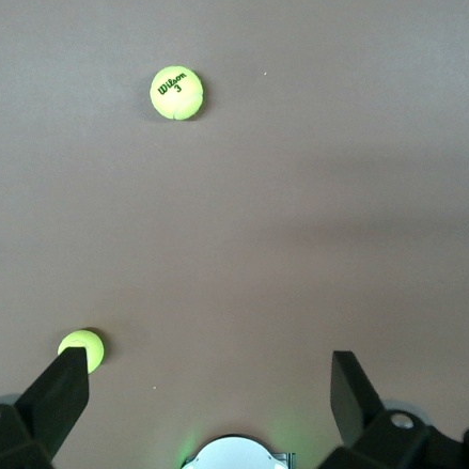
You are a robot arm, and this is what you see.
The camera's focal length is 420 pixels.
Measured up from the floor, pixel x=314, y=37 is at 0.0 inches.
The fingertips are 18.1 inches off the floor.
